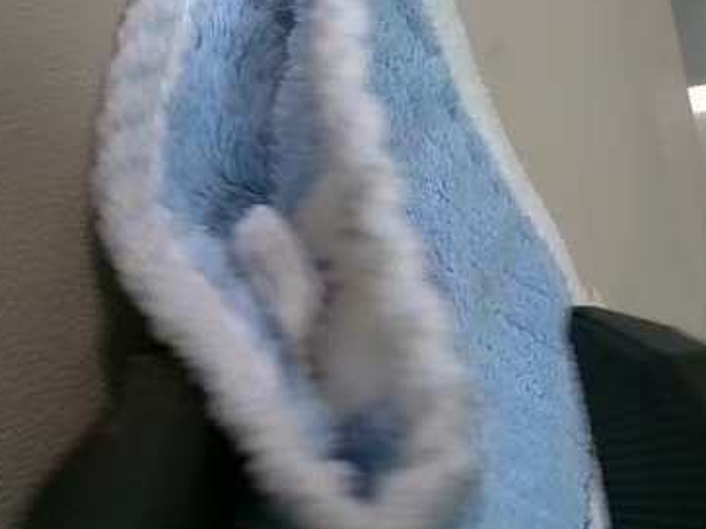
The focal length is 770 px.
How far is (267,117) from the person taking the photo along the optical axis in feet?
0.323

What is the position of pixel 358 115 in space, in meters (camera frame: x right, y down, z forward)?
(0.001, -0.017, 0.089)

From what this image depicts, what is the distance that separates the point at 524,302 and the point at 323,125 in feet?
0.354

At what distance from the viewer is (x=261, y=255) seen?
0.274 feet

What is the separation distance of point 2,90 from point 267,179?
0.032m

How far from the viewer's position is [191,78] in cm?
9.0

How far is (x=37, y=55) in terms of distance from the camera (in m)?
0.080

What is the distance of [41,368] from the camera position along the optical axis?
2.99 inches

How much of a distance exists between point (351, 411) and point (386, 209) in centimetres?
2.2

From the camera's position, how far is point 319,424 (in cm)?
7.5

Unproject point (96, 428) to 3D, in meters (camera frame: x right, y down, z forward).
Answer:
(-0.026, 0.016, 0.076)

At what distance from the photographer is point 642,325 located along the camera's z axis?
91mm

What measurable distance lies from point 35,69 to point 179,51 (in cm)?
1.6

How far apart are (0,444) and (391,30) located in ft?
0.296

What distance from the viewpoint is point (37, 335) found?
0.249 feet

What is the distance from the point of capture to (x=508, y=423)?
0.172 meters

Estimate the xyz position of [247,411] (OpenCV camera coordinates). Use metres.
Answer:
(-0.010, 0.014, 0.073)
